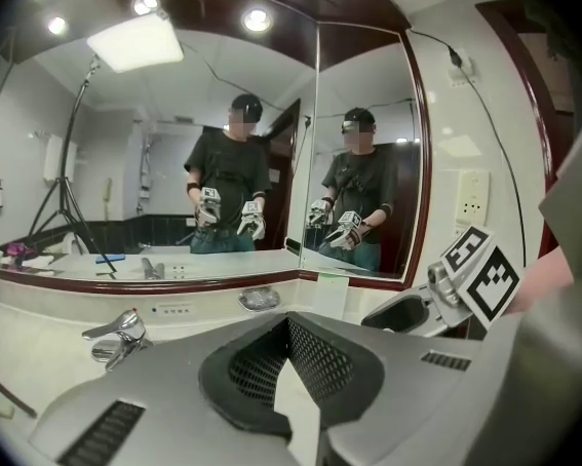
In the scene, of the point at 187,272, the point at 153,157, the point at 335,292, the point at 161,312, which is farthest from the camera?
the point at 153,157

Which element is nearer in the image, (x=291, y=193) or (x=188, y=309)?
(x=188, y=309)

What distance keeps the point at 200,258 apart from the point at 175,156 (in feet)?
6.10

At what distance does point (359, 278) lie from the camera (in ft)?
1.49

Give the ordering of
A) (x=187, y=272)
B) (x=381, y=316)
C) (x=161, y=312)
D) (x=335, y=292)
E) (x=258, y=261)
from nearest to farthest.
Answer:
(x=381, y=316)
(x=161, y=312)
(x=335, y=292)
(x=187, y=272)
(x=258, y=261)

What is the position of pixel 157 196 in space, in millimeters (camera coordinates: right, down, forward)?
(-1864, -522, 1725)

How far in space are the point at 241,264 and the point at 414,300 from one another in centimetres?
79.5

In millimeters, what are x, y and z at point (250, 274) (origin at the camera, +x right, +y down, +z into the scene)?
(-110, 115, 411)

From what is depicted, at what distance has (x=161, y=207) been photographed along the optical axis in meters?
1.80

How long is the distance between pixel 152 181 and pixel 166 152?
44.8 cm

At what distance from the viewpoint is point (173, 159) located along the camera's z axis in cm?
172.5

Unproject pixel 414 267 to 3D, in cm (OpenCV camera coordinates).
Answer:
(40.6, 11.1, 43.0)

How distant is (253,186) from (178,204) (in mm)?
1711

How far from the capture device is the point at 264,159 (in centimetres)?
91.3

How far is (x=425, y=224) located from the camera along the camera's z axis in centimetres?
40.9

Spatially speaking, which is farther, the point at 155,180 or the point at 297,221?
the point at 155,180

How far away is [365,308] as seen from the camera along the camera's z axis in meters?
0.42

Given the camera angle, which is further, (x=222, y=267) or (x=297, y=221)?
(x=297, y=221)

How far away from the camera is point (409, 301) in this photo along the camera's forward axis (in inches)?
7.09

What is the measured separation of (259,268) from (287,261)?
0.21 metres

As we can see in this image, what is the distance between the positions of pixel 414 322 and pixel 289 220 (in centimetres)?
96.6

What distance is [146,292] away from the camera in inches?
10.59

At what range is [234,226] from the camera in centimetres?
94.8
